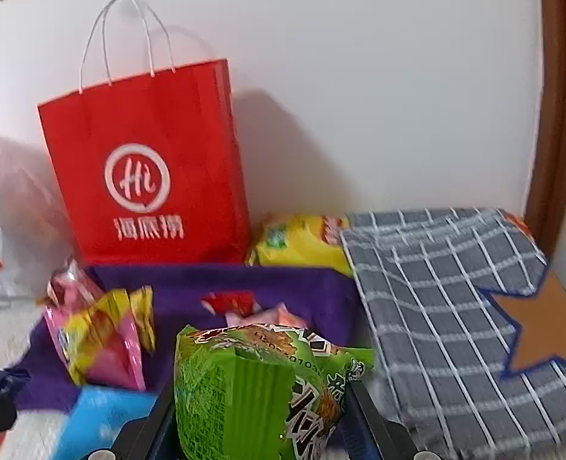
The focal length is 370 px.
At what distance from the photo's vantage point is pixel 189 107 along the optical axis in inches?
14.30

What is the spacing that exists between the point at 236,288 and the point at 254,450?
38.0cm

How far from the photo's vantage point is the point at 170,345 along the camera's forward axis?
37.2 cm

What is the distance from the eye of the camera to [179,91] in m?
0.355

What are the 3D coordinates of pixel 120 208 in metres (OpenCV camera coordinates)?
(-0.197, -0.032, 0.427)

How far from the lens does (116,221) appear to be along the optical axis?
1.427 ft

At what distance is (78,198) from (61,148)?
0.232ft

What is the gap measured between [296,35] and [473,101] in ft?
0.869

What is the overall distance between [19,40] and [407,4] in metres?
0.564

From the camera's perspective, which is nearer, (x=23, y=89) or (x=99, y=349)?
(x=99, y=349)

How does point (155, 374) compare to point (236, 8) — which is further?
point (236, 8)

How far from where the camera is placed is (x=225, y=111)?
0.393 m

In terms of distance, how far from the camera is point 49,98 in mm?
467

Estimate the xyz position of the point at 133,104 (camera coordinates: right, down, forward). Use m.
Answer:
(-0.156, -0.140, 0.363)

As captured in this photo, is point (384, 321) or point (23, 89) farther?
point (23, 89)

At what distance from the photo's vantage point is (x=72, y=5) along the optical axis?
406mm

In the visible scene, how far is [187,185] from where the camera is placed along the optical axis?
407mm

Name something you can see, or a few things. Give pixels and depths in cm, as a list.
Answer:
- green snack bag [251, 415]: 6.8 cm
